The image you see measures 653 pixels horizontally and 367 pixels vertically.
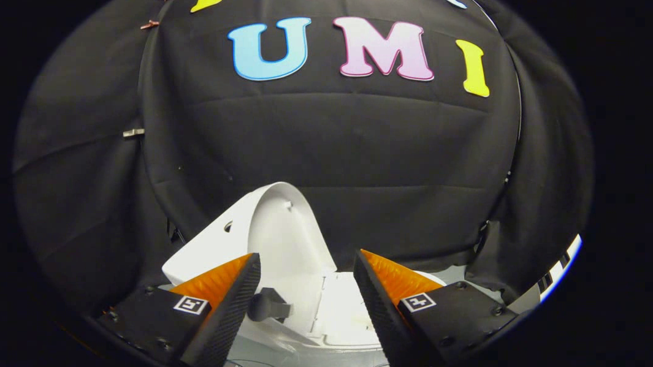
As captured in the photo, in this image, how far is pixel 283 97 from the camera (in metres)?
0.62

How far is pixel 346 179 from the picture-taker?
2.410ft

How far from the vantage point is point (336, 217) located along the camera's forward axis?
2.629 feet

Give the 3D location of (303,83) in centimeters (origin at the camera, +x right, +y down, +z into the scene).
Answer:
(-7.0, -39.2, 60.1)

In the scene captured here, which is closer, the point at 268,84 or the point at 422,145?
the point at 268,84

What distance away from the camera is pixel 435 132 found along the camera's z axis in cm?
64.9

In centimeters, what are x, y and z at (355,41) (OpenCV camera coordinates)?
(12.0, -56.5, 52.7)

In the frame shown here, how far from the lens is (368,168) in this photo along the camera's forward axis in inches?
28.17

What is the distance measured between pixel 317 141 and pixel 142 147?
2.702 ft

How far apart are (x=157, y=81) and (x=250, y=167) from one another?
0.68 m

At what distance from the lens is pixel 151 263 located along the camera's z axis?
71.8 cm

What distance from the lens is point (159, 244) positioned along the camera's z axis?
76.4cm

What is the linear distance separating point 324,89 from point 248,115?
292 millimetres

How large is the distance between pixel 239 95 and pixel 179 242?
0.95 m

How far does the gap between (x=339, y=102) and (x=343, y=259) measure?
776 millimetres

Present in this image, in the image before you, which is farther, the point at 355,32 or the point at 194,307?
the point at 355,32

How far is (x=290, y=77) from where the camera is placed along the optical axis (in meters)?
0.59

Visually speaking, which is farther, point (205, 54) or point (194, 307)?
point (205, 54)

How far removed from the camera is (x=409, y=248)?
33.97 inches

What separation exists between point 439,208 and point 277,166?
27.81 inches

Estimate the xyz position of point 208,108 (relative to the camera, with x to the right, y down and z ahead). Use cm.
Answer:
(-45.2, -33.4, 63.4)
